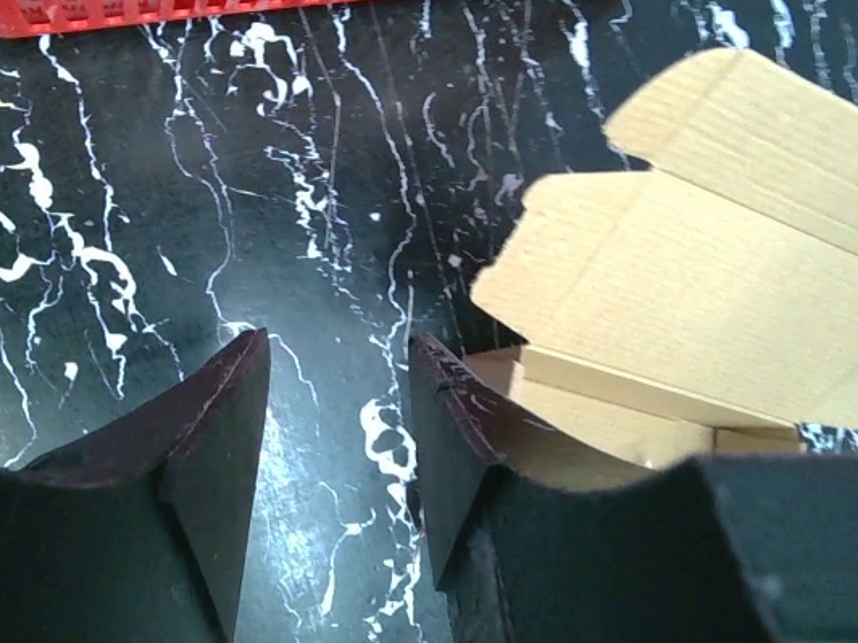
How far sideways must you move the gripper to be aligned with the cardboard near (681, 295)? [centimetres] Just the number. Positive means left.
-14.9
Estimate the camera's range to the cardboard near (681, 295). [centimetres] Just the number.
27.3
